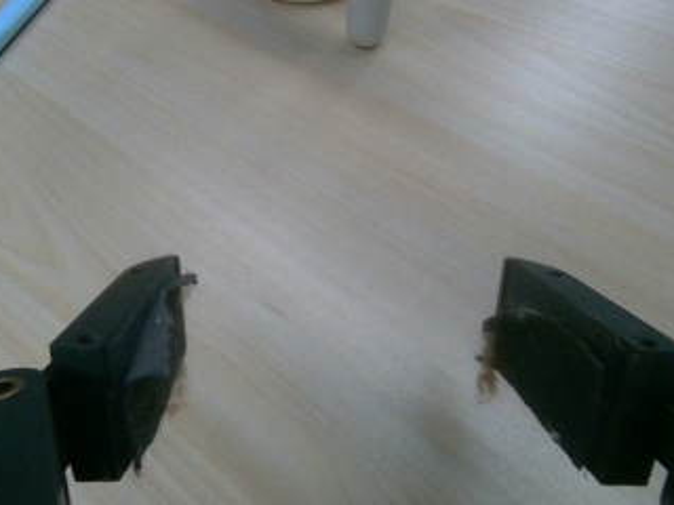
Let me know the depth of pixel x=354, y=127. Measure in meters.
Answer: 0.175 meters.
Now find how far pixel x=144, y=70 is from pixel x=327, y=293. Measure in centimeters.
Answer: 13.4 centimeters.
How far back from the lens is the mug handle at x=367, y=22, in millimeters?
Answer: 187 millimeters.
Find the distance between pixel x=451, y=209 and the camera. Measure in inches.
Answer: 6.2 inches.
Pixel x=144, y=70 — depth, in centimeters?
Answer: 19.4 centimeters.
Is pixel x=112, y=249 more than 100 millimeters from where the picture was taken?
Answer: Yes.
